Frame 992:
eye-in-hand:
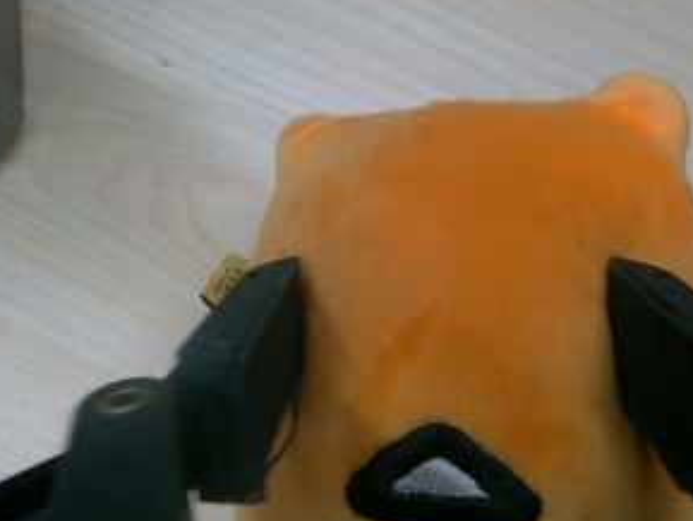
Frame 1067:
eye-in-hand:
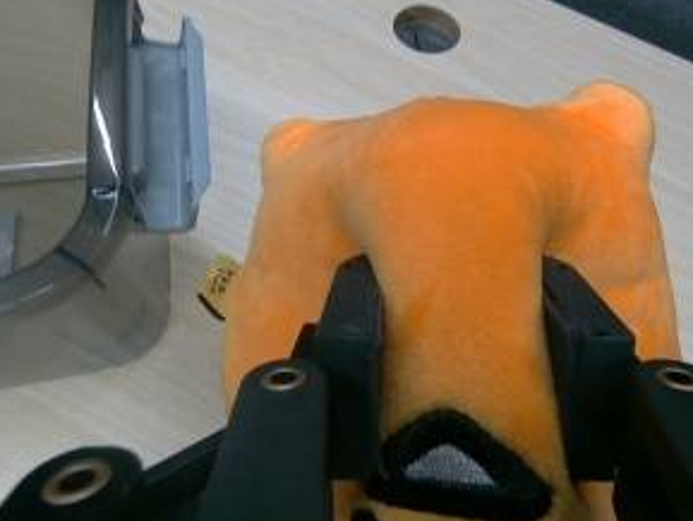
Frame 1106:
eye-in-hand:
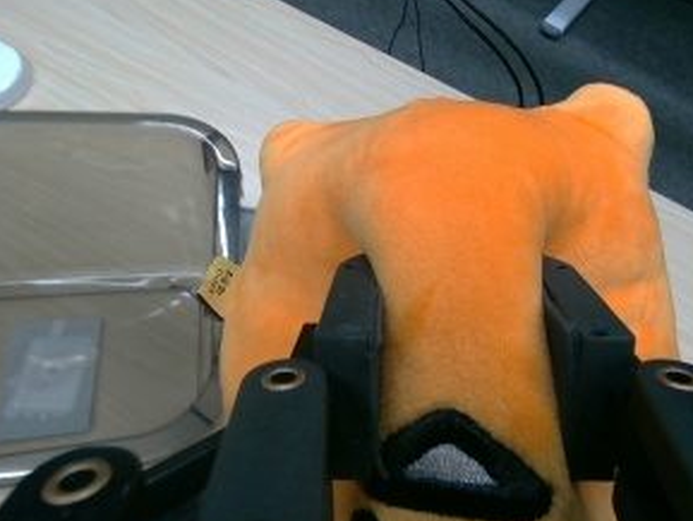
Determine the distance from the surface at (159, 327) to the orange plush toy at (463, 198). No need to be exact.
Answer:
30 centimeters
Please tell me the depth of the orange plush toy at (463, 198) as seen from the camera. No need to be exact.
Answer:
8 centimeters
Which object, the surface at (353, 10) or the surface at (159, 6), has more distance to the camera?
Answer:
the surface at (353, 10)
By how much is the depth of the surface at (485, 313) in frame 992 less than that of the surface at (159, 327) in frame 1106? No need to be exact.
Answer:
27 centimeters
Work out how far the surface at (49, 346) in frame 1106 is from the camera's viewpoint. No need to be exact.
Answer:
34 centimeters
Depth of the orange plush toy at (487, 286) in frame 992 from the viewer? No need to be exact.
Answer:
8 centimeters
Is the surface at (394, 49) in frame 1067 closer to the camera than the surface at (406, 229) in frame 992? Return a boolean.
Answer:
false
